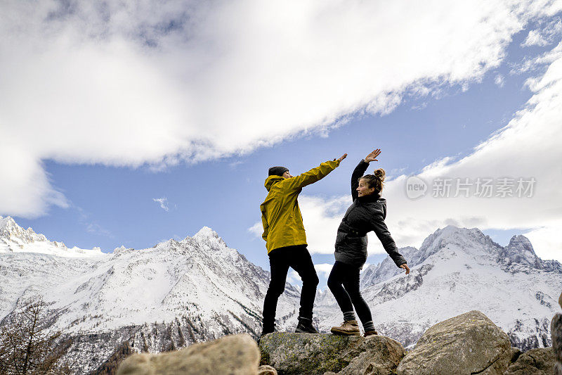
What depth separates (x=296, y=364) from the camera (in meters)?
6.68

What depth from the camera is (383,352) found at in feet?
20.4

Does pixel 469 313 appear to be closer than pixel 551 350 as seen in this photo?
No

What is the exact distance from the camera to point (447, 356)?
15.8 feet

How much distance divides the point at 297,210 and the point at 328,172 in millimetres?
1128

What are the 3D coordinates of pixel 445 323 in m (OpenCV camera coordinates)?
(3.14, 2.58, 6.39)

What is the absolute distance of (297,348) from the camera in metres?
6.92

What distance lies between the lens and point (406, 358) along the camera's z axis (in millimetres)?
5246

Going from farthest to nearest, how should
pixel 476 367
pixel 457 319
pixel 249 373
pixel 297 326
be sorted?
pixel 297 326, pixel 457 319, pixel 476 367, pixel 249 373

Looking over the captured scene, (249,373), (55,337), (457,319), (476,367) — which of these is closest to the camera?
(249,373)

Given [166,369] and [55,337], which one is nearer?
[166,369]

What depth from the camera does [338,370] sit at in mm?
6512

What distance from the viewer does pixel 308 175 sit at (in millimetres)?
7387

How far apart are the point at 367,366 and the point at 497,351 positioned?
6.29ft

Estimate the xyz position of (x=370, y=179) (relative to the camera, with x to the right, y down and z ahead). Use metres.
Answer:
(1.99, -0.19, 7.45)

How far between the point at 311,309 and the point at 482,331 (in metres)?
3.19

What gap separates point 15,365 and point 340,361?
2976 cm

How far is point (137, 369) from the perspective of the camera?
2.70 m

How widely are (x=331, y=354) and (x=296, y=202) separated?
10.6ft

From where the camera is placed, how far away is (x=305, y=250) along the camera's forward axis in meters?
7.34

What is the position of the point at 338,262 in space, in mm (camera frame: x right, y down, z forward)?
(1270, 1648, 7363)

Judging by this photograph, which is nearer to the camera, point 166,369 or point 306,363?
point 166,369

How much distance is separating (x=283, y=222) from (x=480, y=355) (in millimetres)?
4141
